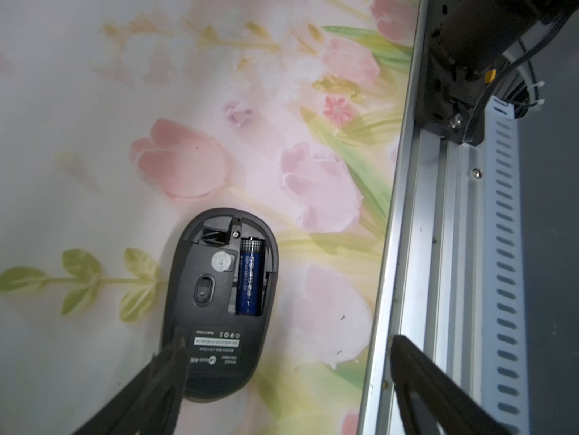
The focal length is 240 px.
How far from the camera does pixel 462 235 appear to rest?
21.1 cm

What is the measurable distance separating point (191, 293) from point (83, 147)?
0.403 ft

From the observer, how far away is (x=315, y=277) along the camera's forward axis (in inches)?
6.89

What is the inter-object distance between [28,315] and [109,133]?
0.111m

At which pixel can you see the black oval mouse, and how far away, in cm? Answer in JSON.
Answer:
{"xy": [217, 301], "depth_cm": 13.2}

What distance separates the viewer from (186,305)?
12.7 cm

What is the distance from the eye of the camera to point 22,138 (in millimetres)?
155

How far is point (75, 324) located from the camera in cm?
13.8

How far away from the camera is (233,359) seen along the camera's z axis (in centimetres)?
13.2

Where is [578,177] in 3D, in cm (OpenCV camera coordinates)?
(31.1, -4.0, 26.1)

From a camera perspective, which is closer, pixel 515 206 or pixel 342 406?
pixel 342 406

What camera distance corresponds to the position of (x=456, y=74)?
0.780 ft

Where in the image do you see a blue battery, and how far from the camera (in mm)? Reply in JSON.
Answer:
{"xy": [249, 278], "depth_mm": 141}

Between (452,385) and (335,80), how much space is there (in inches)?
8.91

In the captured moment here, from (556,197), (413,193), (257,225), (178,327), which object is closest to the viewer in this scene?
(178,327)

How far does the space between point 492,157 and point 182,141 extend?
287 millimetres

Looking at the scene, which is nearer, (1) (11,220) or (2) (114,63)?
(1) (11,220)

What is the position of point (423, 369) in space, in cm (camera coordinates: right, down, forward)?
(4.1, 4.4, 7.6)

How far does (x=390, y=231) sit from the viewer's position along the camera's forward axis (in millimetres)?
199
